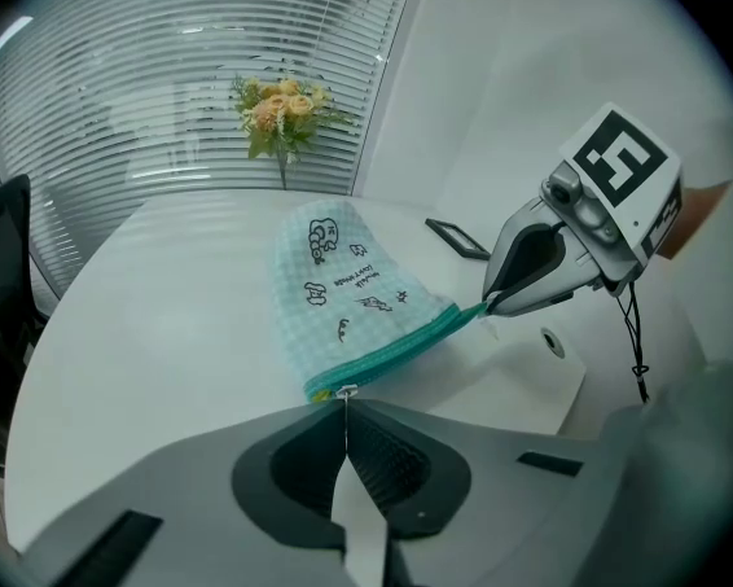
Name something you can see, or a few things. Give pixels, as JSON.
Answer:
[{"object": "zipper band", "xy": [398, 349]}]

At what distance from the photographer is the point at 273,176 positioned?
416mm

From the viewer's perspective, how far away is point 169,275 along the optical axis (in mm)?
156

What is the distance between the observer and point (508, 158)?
0.401 meters

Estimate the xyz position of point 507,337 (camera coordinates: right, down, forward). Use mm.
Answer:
(200, 60, 243)

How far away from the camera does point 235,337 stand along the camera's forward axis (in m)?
0.138

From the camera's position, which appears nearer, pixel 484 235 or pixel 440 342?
pixel 440 342

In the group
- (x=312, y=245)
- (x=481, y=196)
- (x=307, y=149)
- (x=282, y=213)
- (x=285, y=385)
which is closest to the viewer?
(x=285, y=385)

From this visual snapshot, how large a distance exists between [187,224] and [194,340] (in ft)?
0.778

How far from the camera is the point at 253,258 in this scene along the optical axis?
0.217 metres

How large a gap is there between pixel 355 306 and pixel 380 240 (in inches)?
8.73

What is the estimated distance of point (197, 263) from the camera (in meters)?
0.182

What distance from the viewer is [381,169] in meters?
0.495

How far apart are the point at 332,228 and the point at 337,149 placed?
0.394 meters

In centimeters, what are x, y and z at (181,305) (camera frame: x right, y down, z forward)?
(-17.4, 0.9, 13.9)

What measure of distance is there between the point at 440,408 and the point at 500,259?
147mm

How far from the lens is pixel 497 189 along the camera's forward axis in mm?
449

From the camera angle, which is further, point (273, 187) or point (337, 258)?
point (273, 187)
